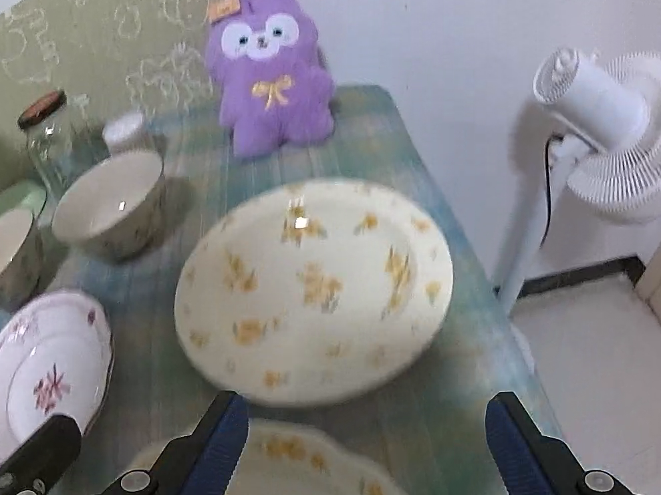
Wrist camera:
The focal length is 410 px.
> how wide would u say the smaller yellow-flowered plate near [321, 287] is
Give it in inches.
Around 7.9 in.
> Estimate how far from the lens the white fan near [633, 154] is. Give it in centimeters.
Around 45.4 cm.
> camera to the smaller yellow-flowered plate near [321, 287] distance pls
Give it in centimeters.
Around 31.6 cm.
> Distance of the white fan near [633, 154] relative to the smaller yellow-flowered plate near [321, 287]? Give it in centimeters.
Around 46.2 cm.
